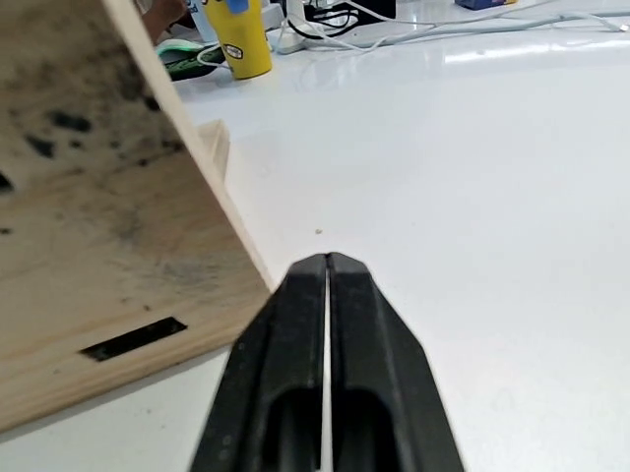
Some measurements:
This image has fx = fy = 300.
What's the range from the camera to pixel (295,190)?
[1] 11.5 cm
[2] 22.5 cm
[3] 86.9 cm
[4] 44.2 cm
Answer: [2]
Pixel (487,115) to pixel (106,316), how far?
[1] 14.5 cm
[2] 20.7 cm
[3] 29.4 cm
[4] 41.8 cm
Answer: [3]
Based on this photo, what's the distance between pixel (417,254) and pixel (152,431)?
[1] 30.4 cm
[2] 14.4 cm
[3] 6.9 cm
[4] 63.9 cm
Answer: [2]
Pixel (229,380) — depth?
[1] 3.5 cm
[2] 10.4 cm
[3] 6.0 cm
Answer: [3]
Camera distance of pixel (391,123)?
[1] 27.3 cm
[2] 14.4 cm
Answer: [1]
Tell me the distance from the camera to pixel (487,115).
[1] 25.0 cm
[2] 38.4 cm
Answer: [1]
